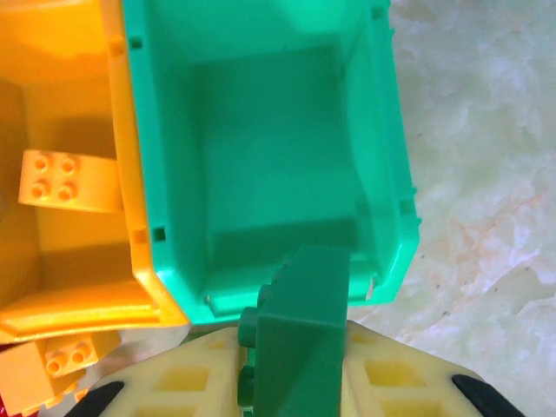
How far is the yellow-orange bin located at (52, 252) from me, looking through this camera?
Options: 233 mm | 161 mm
233 mm
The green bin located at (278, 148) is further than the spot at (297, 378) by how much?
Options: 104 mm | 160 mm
160 mm
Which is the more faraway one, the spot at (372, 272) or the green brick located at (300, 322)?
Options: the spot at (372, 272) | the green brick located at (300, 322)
the spot at (372, 272)
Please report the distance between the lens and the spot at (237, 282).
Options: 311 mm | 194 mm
194 mm
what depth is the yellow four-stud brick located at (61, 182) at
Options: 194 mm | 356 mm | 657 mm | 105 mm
194 mm
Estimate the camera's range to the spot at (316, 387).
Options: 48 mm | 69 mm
69 mm
